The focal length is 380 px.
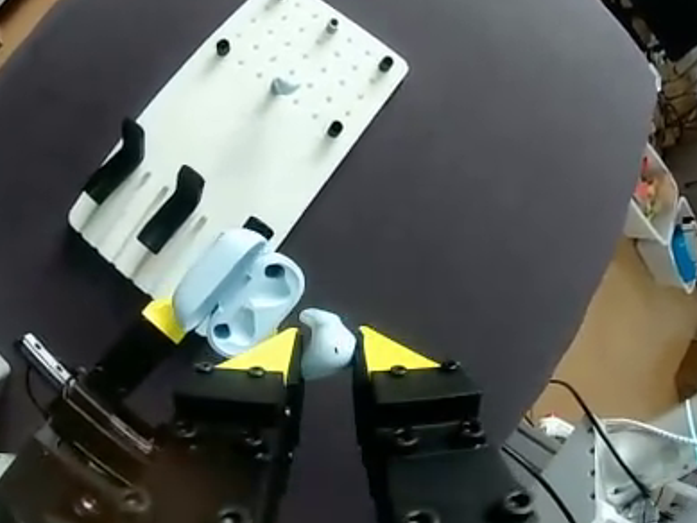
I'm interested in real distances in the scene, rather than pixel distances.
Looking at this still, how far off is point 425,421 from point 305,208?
0.238m

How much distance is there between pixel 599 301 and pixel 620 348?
304 millimetres

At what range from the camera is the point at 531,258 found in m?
0.358

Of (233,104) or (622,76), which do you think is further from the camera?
(622,76)

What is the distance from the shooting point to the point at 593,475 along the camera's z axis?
384 mm

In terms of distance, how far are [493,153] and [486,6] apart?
0.180 meters

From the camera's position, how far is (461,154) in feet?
1.094

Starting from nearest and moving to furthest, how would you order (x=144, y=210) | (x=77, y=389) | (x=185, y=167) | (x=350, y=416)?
(x=77, y=389) → (x=185, y=167) → (x=144, y=210) → (x=350, y=416)

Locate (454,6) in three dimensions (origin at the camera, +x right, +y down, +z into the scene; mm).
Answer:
(117, -268, 326)

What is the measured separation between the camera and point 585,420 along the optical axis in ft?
1.516

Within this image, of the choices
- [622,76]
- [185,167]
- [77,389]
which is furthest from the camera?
[622,76]

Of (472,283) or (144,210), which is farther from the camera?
(472,283)

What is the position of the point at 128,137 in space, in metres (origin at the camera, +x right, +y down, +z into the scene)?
(-0.163, -0.086, 0.235)

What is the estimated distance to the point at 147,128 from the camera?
26.4cm

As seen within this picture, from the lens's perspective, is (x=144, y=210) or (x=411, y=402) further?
(x=144, y=210)

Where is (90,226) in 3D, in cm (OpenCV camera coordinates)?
(-21.0, -2.0, 25.7)

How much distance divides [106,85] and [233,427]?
12.60 inches

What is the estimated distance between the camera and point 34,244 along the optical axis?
0.250m

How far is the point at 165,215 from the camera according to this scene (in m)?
0.253

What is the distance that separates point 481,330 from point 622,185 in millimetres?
281

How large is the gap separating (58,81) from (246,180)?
0.703 feet

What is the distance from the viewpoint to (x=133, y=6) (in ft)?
0.833

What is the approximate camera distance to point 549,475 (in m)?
0.435
